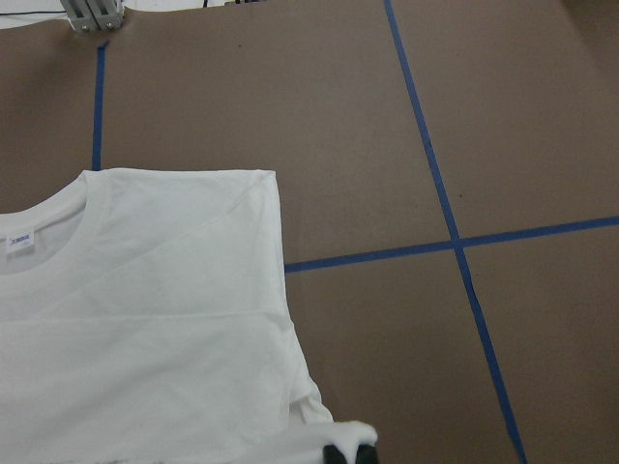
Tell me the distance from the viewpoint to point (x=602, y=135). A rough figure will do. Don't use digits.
Fifty-five centimetres
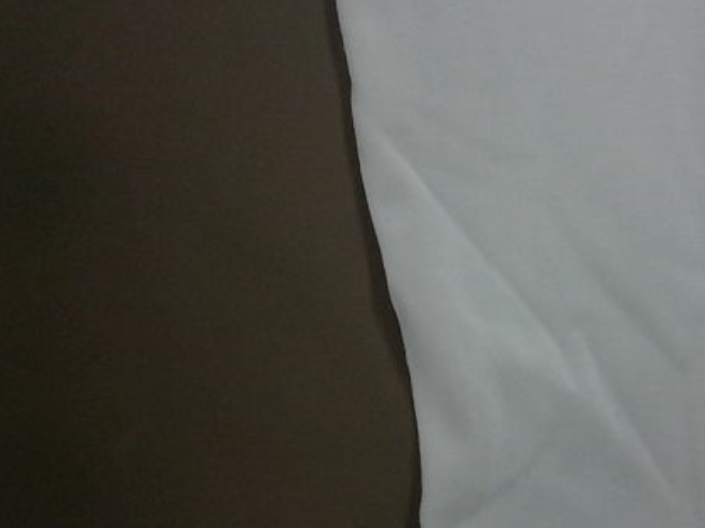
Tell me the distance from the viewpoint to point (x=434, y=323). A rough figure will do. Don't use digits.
Nineteen centimetres
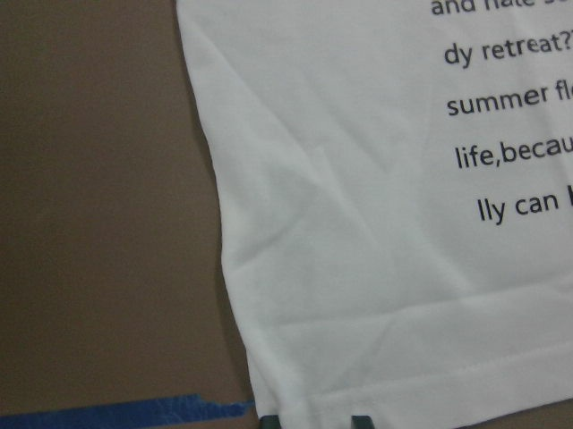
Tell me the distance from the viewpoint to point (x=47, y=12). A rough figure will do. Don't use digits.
Seventeen centimetres
